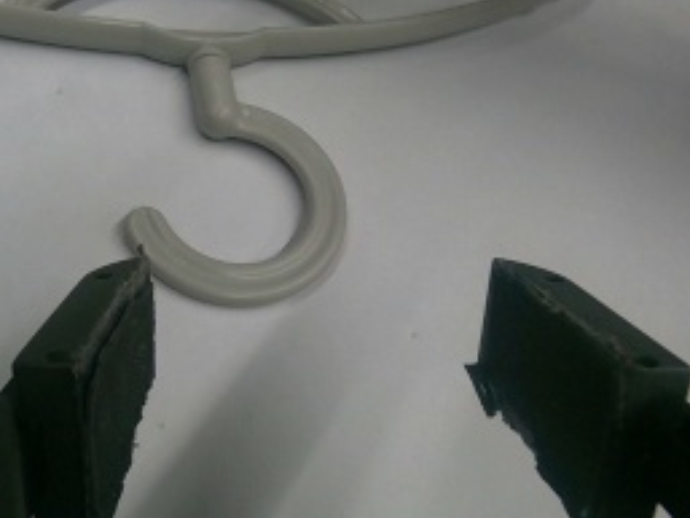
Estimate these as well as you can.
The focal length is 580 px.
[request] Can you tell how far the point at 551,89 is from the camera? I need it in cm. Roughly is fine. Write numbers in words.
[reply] Twenty-five centimetres
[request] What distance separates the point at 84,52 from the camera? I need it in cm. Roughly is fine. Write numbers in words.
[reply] Eighteen centimetres
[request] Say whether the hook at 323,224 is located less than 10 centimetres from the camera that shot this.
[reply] Nope
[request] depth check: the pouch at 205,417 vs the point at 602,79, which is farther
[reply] Not visible
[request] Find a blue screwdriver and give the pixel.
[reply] Blue screwdriver not found
